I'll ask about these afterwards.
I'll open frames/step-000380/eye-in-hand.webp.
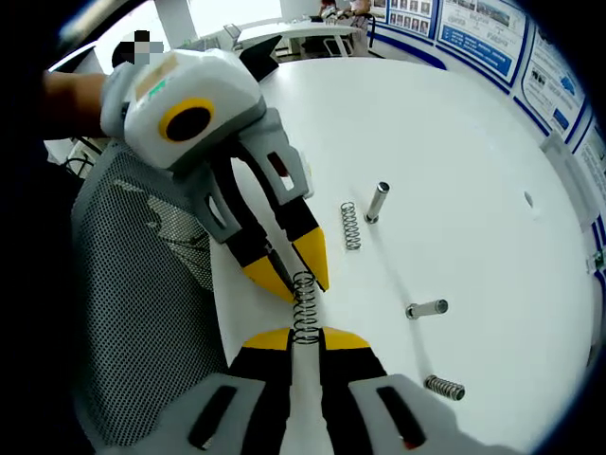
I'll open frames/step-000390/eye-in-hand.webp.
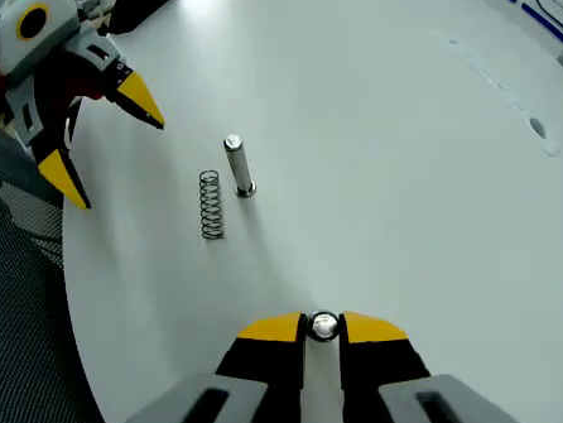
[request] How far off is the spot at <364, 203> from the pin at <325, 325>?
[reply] Approximately 108mm.
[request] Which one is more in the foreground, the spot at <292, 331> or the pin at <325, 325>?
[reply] The spot at <292, 331>.
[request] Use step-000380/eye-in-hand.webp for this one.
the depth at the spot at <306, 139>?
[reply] Approximately 285mm.
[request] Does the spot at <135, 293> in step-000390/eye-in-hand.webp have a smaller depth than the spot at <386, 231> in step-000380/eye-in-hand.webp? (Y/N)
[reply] Y.
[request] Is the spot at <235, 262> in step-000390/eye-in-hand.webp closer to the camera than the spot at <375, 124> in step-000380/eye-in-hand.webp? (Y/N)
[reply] Y.
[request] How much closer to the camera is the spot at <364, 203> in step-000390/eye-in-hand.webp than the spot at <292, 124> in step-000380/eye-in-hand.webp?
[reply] 109mm.
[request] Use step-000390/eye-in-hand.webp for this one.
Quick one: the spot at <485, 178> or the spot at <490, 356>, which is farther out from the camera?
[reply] The spot at <485, 178>.
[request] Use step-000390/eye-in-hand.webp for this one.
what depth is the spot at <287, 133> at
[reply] Approximately 228mm.
